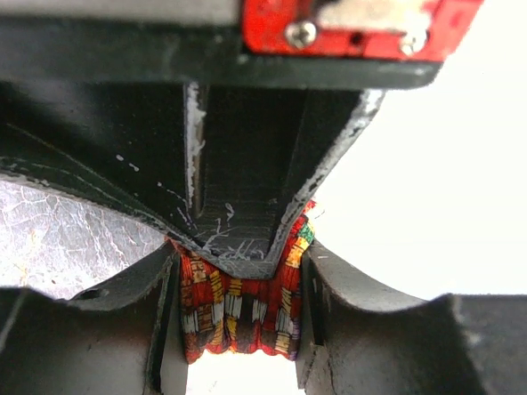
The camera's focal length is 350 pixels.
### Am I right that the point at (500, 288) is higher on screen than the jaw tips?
no

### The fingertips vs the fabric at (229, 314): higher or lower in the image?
higher

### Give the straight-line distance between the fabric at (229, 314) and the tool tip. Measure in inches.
1.9 inches

